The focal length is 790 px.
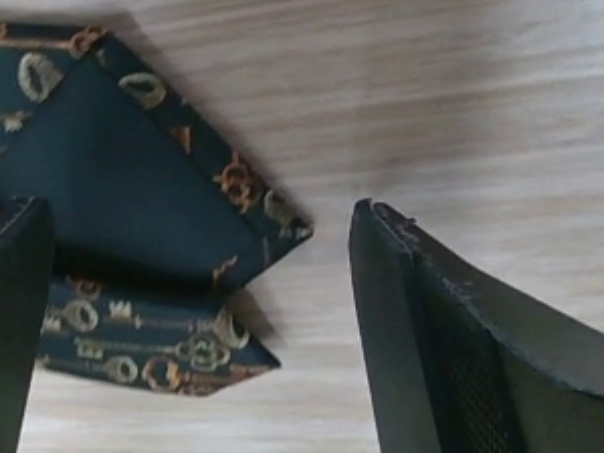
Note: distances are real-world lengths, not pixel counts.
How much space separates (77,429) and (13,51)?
0.108 metres

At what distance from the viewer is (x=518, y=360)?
84 mm

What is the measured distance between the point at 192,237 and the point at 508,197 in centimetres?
6.2

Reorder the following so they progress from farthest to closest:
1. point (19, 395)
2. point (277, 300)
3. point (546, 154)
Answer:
point (277, 300)
point (546, 154)
point (19, 395)

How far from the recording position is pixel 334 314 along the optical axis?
0.175 meters

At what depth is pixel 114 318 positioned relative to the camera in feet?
0.552

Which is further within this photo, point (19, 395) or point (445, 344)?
point (19, 395)

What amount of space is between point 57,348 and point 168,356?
0.026m

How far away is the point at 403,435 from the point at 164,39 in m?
0.080

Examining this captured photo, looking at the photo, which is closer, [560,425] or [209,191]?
[560,425]

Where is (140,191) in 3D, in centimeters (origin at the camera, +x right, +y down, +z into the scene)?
(-3.3, -0.7, 15.9)

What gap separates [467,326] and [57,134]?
95 mm

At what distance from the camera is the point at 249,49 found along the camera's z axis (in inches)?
5.67

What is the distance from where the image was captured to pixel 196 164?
15.5cm

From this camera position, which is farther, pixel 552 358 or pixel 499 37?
pixel 499 37

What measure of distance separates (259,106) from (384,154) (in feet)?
0.083

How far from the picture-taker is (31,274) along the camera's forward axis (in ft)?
0.427

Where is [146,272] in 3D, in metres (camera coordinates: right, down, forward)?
(-0.033, 0.010, 0.168)

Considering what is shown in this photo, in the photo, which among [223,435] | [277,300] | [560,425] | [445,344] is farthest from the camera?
[223,435]

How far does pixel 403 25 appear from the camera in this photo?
138 millimetres

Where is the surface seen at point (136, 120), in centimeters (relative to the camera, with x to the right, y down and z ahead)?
(-3.2, -2.1, 15.1)

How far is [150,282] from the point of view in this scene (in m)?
0.169

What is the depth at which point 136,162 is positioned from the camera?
0.511ft
